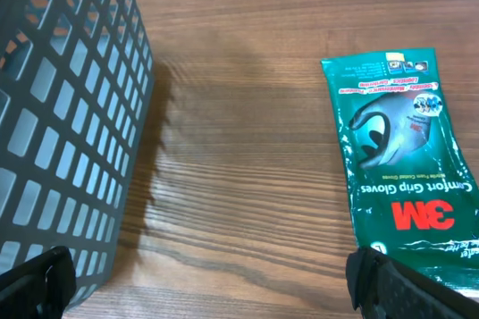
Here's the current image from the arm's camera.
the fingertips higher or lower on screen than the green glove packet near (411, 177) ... lower
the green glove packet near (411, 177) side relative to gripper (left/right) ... right
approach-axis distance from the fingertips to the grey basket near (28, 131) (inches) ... 3.5
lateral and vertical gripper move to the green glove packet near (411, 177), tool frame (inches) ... right: 8.5, down: 3.4
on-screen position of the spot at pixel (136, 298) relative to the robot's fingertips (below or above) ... below
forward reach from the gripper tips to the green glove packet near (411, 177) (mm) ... 206
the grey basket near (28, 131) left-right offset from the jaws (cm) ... left: 11.1
